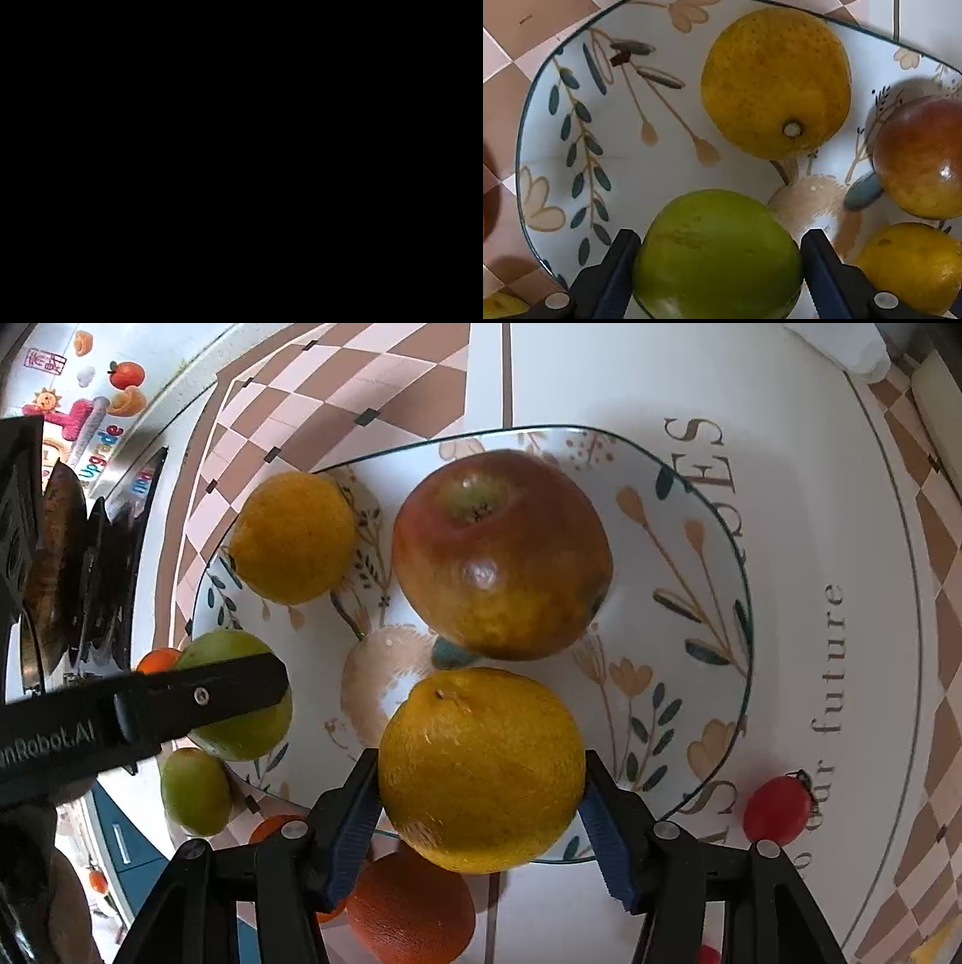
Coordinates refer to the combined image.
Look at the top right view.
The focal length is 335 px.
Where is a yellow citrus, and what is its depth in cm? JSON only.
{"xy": [776, 82], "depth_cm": 10.2}
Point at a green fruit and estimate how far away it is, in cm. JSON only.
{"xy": [715, 263], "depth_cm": 8.9}
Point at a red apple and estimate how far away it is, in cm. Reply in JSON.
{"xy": [930, 158], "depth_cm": 12.3}
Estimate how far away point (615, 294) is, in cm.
8.3
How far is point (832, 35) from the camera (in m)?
0.109
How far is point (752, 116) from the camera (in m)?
0.107
